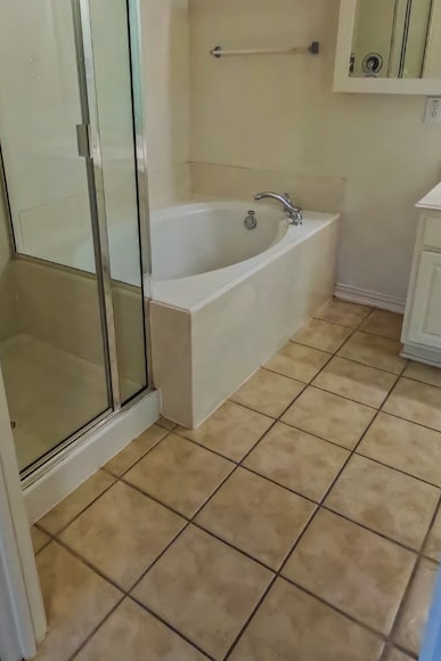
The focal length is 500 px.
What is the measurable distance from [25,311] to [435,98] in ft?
7.14

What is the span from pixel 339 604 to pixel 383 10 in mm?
2414

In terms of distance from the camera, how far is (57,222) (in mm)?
2133

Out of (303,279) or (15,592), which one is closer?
(15,592)

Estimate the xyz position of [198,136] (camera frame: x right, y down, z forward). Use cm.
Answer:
(-14, -124, 301)

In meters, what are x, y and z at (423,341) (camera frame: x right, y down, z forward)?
(0.93, 0.03, 2.32)

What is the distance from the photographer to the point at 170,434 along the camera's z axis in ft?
6.49

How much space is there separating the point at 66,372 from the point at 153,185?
1294 millimetres

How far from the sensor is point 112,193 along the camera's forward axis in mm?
1783

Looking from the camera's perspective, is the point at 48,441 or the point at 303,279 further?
the point at 303,279

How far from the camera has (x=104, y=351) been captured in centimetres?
193

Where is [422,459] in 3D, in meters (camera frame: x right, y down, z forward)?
(0.72, 0.44, 1.86)

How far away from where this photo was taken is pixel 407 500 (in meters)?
1.70

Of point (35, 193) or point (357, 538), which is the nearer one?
point (357, 538)

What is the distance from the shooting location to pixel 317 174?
2.75 m

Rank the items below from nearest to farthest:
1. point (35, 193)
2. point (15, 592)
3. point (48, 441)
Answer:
point (15, 592), point (48, 441), point (35, 193)

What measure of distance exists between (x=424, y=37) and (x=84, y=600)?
2.53 meters

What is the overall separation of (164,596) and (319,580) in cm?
42

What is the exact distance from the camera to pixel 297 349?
250 cm

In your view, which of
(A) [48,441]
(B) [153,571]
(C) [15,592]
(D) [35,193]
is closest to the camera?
(C) [15,592]

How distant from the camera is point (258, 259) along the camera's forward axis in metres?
2.20

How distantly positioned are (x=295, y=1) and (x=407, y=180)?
1.11 meters

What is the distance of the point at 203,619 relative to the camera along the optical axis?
1.37 m
